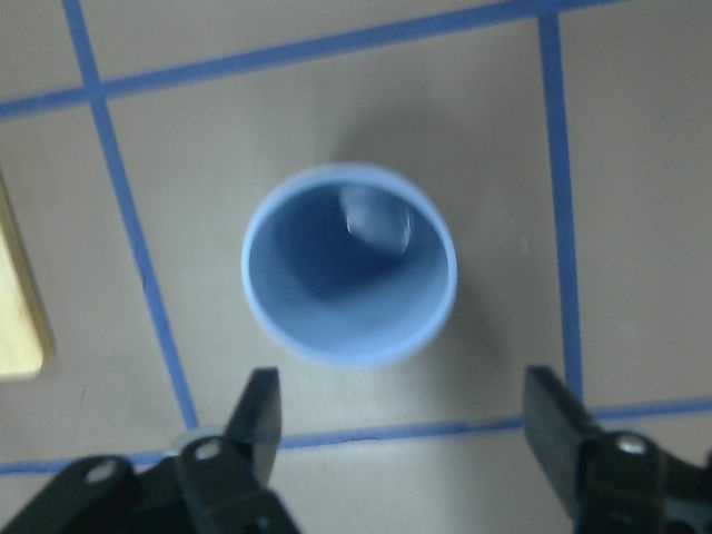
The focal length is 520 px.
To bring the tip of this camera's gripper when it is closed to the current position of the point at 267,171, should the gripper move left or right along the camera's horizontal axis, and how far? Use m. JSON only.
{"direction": "left", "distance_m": 0.060}

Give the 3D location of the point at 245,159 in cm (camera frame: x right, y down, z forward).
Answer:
(-5.9, -5.2, 25.7)

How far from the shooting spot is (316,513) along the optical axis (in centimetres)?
31.3

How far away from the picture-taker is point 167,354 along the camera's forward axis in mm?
295

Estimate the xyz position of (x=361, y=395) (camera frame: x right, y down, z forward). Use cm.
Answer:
(-0.2, 7.3, 29.0)

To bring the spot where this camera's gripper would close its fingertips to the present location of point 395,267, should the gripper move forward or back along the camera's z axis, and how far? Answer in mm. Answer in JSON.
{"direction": "forward", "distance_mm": 111}

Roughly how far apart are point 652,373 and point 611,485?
209 millimetres

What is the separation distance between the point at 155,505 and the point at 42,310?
24.9 cm

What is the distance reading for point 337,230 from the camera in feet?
0.897

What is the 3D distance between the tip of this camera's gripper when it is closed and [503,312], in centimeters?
12.5

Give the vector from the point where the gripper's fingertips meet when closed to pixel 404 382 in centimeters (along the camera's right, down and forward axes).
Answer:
(1.0, 2.5, 12.6)

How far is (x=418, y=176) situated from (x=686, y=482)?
0.180 metres

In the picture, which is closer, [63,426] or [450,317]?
[450,317]

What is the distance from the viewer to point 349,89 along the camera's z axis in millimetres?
242

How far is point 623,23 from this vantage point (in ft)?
0.745

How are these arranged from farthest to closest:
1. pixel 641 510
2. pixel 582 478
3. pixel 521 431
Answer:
pixel 521 431 > pixel 582 478 > pixel 641 510

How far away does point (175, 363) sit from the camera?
296mm

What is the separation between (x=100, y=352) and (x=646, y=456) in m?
0.285

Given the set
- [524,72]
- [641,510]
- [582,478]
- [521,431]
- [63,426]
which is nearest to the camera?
[641,510]

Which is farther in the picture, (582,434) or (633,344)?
(633,344)

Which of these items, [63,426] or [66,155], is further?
[63,426]

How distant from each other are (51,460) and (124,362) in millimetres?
89

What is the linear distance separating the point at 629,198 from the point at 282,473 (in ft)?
0.791

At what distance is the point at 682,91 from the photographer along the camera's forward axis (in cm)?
23.1

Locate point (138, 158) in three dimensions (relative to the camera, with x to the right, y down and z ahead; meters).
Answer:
(-0.114, -0.053, 0.261)

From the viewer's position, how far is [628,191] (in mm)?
245

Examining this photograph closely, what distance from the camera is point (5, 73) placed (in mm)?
260
